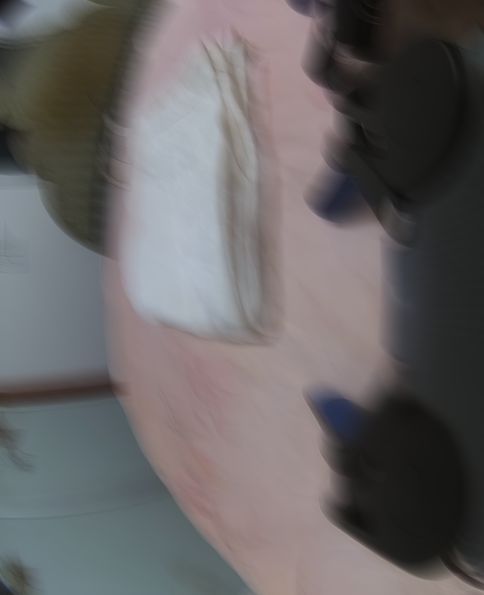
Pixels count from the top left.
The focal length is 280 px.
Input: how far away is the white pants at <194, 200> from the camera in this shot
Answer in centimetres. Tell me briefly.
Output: Estimated at 19.5 cm.
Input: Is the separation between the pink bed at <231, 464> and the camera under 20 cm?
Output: no
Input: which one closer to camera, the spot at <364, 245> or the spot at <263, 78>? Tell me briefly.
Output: The spot at <364, 245> is closest.
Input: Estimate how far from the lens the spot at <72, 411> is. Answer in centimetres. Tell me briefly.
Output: 119.2 cm, roughly.
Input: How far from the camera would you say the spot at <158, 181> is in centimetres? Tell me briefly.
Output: Roughly 25.2 cm.
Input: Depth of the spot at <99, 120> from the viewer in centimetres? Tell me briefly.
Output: The depth is 124.7 cm.
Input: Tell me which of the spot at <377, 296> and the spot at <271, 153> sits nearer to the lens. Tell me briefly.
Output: It's the spot at <377, 296>.
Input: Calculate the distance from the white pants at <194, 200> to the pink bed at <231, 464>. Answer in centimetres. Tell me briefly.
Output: They're about 24.9 cm apart.
